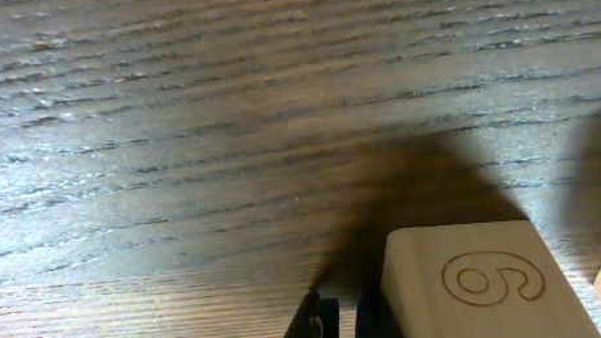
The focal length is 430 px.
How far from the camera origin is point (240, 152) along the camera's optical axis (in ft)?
0.233

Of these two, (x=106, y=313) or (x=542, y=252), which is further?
(x=106, y=313)

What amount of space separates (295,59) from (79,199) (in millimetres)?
46

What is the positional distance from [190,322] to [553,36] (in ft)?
0.308

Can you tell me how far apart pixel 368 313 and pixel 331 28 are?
0.053 m

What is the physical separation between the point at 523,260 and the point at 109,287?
82 millimetres

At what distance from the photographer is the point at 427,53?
0.061 m

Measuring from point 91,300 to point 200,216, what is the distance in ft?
0.119

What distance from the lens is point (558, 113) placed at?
0.068 metres

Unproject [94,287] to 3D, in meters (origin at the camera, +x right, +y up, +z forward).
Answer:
(-0.043, -0.025, 0.092)

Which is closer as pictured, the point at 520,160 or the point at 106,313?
the point at 520,160

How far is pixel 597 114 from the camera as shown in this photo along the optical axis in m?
0.068

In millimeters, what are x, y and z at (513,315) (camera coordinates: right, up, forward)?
(34, -23, 66)

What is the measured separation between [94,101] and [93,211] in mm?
23

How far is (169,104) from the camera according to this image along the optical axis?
6.5cm

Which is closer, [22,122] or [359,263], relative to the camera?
[22,122]

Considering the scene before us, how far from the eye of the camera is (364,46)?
0.197ft

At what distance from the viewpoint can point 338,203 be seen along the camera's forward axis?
79 mm

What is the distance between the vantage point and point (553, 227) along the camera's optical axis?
8.5 centimetres

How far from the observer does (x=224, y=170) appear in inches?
2.88

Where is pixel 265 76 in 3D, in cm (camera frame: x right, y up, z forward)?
(-0.5, 1.3, 6.2)
